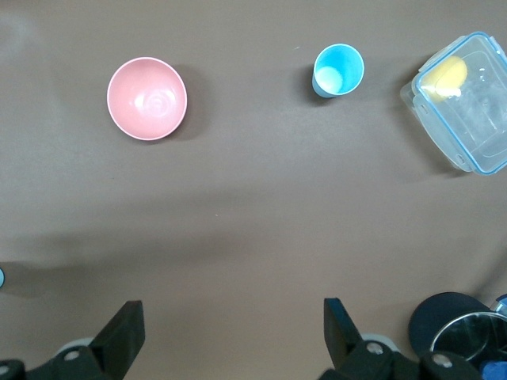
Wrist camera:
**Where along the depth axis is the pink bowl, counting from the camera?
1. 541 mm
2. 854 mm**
1.

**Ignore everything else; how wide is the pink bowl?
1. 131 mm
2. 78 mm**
1.

